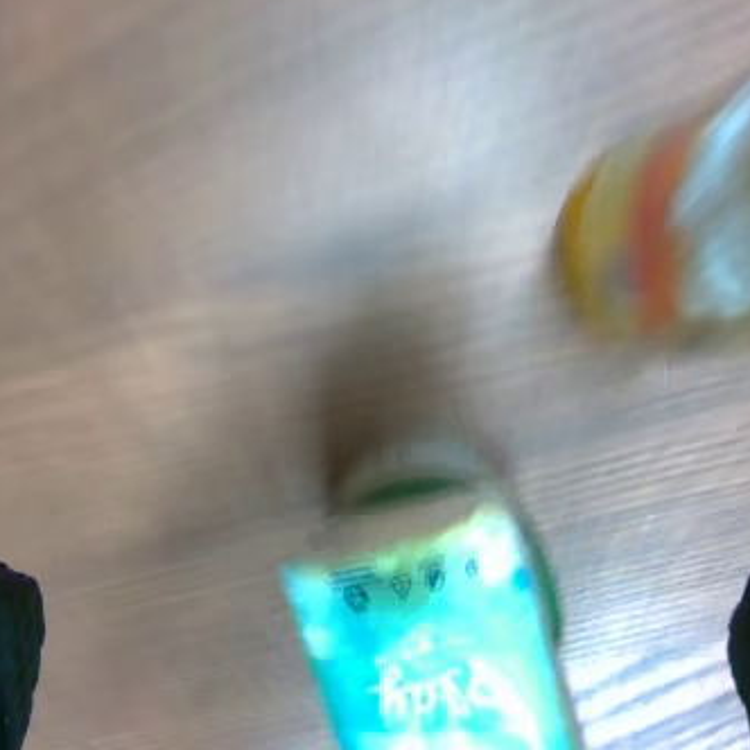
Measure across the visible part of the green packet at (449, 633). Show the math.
Real size ≈ 5.7 cm
Edges: (313, 663), (552, 611)
Size in pixels = √((552 - 313)² + (663 - 611)²) = 245 px
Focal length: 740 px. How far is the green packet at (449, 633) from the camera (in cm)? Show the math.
Distance = focal length × real size / size in pixels = 740 × 5.7 / 245 = 17.2 cm
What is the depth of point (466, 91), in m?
0.265
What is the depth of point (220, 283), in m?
0.275
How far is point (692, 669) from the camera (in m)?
0.273
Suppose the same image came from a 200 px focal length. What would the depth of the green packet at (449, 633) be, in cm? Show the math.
Distance = focal length × real size / size in pixels = 200 × 5.7 / 245 = 4.7 cm
